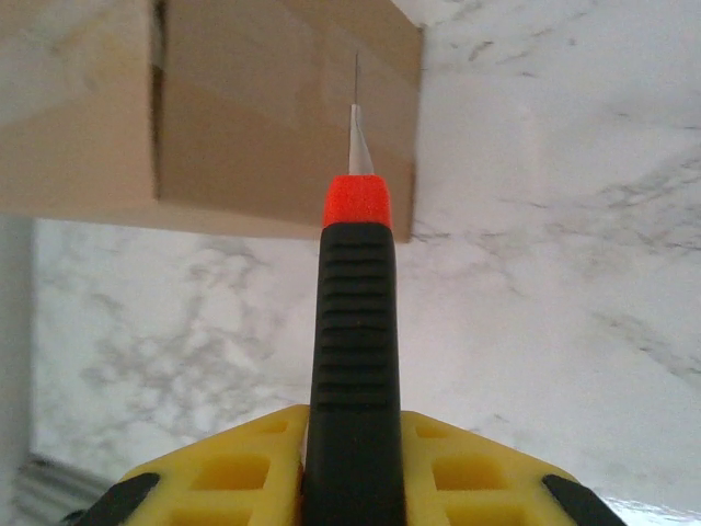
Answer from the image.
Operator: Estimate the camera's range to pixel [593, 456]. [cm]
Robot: about 20.2 cm
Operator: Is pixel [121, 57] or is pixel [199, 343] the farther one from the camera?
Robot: pixel [199, 343]
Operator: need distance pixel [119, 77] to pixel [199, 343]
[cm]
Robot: about 28.4 cm
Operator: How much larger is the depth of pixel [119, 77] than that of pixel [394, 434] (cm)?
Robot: about 7.9 cm
